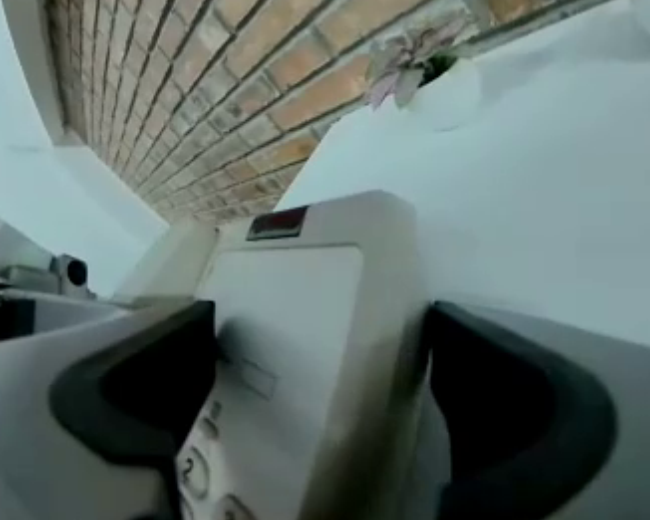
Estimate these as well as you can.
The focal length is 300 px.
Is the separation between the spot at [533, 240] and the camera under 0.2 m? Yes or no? yes
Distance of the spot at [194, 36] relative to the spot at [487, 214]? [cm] about 47.8 cm
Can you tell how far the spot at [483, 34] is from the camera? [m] about 0.204 m
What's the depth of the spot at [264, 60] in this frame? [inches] about 13.6 in
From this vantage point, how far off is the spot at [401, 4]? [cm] about 21.0 cm
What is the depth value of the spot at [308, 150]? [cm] about 47.7 cm
